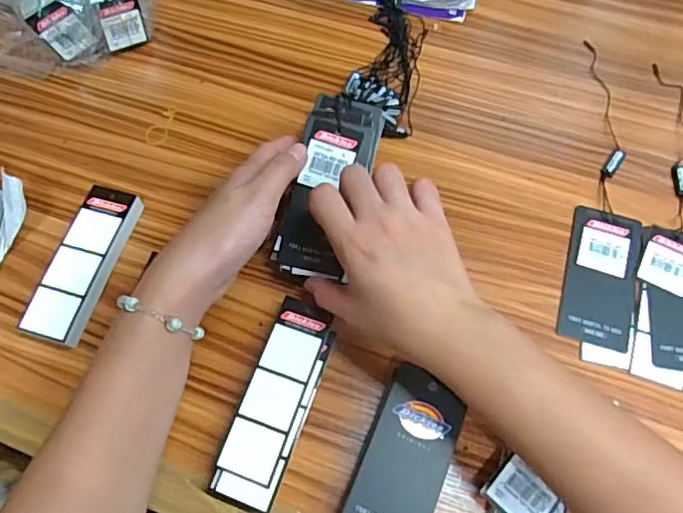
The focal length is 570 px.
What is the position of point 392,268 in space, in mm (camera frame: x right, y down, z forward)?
(30, 7, 330)

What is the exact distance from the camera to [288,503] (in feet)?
1.209

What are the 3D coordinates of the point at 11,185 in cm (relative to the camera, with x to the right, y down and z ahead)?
(-22.8, -4.9, 38.3)

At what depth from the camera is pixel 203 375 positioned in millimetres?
397

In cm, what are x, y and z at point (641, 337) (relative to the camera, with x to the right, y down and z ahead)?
(21.3, 5.7, 41.0)

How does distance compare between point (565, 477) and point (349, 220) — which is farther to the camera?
point (349, 220)

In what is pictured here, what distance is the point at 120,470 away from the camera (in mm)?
296

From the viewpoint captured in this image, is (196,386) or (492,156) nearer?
(196,386)

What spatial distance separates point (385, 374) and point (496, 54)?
31.9 centimetres

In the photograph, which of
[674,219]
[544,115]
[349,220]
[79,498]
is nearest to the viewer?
[79,498]

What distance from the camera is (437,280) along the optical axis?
329 mm

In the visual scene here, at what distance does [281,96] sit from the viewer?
0.507 metres

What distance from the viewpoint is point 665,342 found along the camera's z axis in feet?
1.338

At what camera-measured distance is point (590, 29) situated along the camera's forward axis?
20.85 inches

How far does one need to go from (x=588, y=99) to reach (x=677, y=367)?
0.771ft

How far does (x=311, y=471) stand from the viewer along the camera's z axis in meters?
0.376

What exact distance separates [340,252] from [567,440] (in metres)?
0.155

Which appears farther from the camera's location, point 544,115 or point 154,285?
point 544,115

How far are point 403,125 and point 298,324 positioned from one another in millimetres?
202

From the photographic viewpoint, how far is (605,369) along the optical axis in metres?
0.403

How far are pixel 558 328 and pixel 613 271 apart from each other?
6.3 centimetres

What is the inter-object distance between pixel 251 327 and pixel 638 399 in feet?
0.890

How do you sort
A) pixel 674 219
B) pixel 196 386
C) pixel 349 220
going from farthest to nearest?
pixel 674 219 > pixel 196 386 > pixel 349 220
